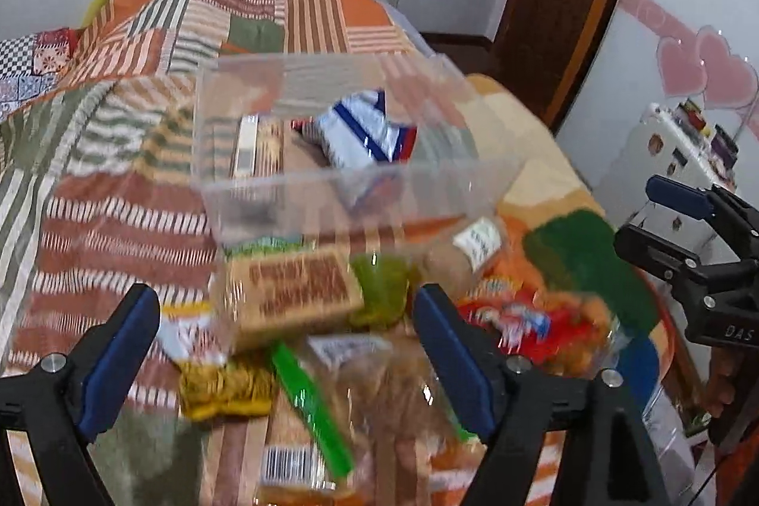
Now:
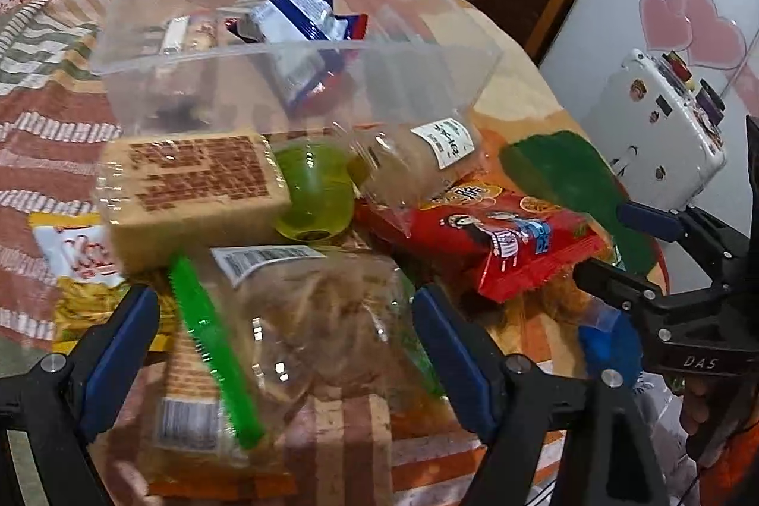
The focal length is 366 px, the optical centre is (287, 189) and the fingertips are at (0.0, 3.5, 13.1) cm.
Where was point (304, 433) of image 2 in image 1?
[368, 468]
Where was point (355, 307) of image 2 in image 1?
[411, 379]
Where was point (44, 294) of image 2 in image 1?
[154, 368]
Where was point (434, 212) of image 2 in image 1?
[467, 307]
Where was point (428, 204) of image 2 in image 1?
[463, 298]
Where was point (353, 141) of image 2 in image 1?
[409, 255]
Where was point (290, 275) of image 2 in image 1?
[369, 361]
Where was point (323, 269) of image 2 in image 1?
[390, 355]
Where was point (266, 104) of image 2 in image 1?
[331, 207]
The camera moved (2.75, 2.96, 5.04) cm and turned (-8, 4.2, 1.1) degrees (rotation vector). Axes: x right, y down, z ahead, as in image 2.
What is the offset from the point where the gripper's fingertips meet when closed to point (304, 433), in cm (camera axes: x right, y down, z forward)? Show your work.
Match in image 1: (368, 468)
Lens distortion: too large to triangulate
Depth ≈ 12.1 cm
Right of the camera ≈ 0.6 cm
Down from the camera ≈ 9.6 cm
From the fingertips = (right, down, depth) − fingertips = (0.6, 9.6, 12.1) − (0.0, 3.5, 13.1) = (0.6, 6.1, -1.0) cm
Would closing now pinch that exact spot? no
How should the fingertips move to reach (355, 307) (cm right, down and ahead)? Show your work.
Match in image 1: (411, 379)
Lens distortion: too large to triangulate
Depth ≈ 11.8 cm
Right of the camera ≈ 2.3 cm
Down from the camera ≈ 4.0 cm
From the fingertips = (right, down, depth) − fingertips = (2.3, 4.0, 11.8) − (0.0, 3.5, 13.1) = (2.3, 0.5, -1.3) cm
Would closing now pinch that exact spot? maybe
